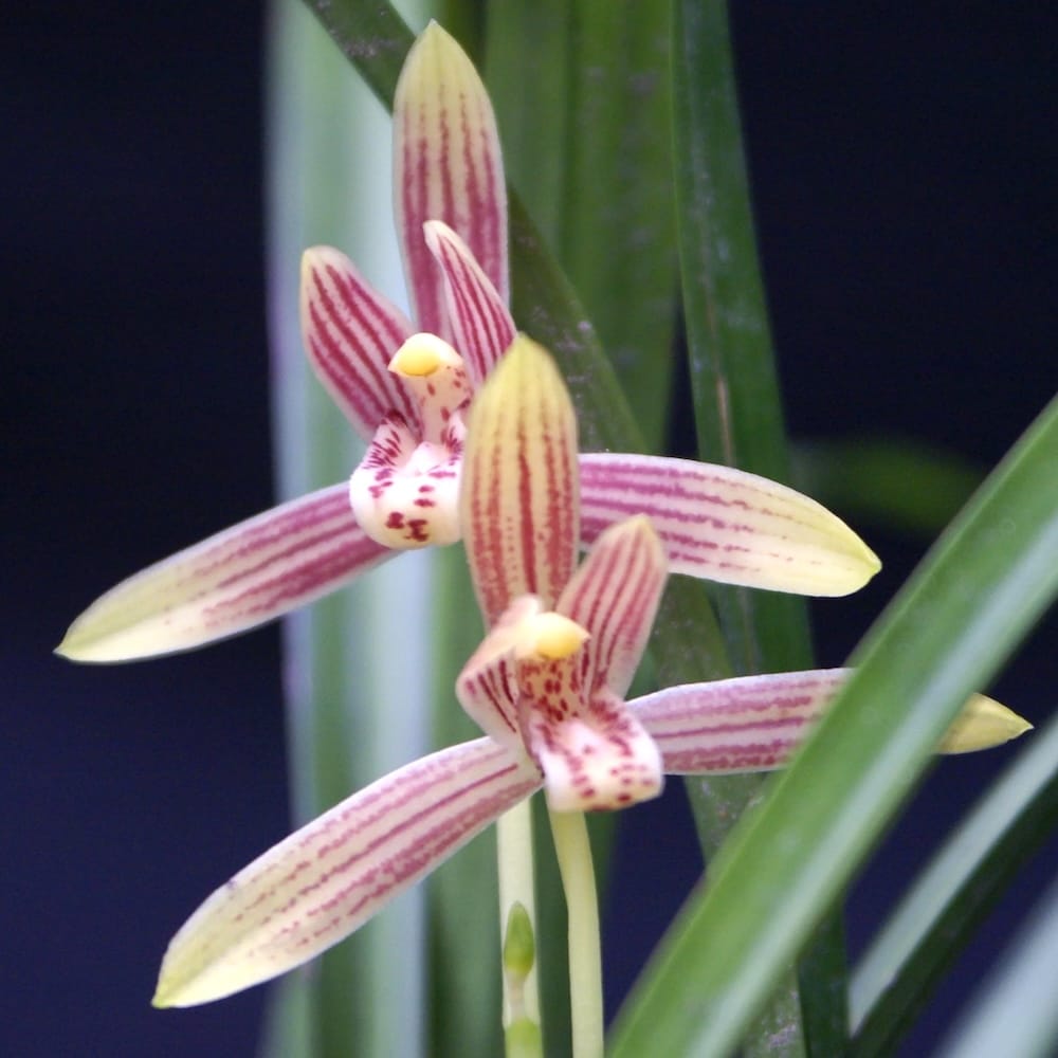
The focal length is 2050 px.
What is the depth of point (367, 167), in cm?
22.1
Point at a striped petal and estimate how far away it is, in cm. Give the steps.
Pixel: (778, 723)
Endpoints: (644, 723), (1022, 719)
Apparent size = √((1022 - 644)² + (723 - 719)²) = 378 px
Actual size ≈ 3.0 cm
Depth = focal length × actual size / apparent size = 2050 × 3.0 / 378 = 16.3 cm
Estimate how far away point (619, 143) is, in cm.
20.4
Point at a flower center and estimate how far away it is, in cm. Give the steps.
Pixel: (413, 460)
Endpoints: (396, 547), (438, 338)
Apparent size = √((438 - 396)² + (547 - 338)²) = 213 px
Actual size ≈ 1.7 cm
Depth = focal length × actual size / apparent size = 2050 × 1.7 / 213 = 16.4 cm
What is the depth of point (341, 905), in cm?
15.7
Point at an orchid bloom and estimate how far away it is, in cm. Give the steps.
Pixel: (516, 706)
Endpoints: (161, 1004), (662, 572)
Apparent size = √((662 - 161)² + (1004 - 572)²) = 662 px
Actual size ≈ 5.0 cm
Depth = focal length × actual size / apparent size = 2050 × 5.0 / 662 = 15.5 cm
